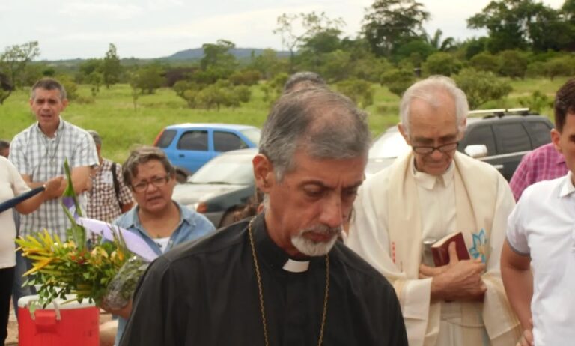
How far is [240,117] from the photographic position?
136ft

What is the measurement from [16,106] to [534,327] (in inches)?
1680

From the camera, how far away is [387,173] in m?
4.60

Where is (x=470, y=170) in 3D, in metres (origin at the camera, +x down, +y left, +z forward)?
(-0.01, -0.81, 4.55)

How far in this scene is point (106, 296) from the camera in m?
4.44

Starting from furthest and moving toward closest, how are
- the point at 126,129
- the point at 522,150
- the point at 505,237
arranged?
the point at 126,129 → the point at 522,150 → the point at 505,237

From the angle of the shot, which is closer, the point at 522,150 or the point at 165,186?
the point at 165,186

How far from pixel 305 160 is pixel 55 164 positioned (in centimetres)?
613

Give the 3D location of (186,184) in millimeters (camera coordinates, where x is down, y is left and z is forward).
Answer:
(176, 1528, 15539)

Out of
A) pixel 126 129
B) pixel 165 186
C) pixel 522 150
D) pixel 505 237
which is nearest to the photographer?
pixel 505 237

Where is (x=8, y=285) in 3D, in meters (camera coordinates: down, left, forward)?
(0.86, 2.13, 7.81)

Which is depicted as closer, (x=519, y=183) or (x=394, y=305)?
(x=394, y=305)

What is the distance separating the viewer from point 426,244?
4.45 meters

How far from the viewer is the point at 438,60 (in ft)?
176

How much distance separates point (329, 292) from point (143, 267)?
5.93 feet

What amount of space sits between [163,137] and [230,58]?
55722 mm

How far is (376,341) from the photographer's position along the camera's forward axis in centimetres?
272

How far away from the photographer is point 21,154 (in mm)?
8352

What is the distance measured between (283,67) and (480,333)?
62203mm

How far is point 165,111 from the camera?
4781 centimetres

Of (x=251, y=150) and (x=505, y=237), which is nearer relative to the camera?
(x=505, y=237)

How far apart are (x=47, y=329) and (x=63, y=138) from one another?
2.11 metres

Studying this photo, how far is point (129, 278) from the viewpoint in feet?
14.4
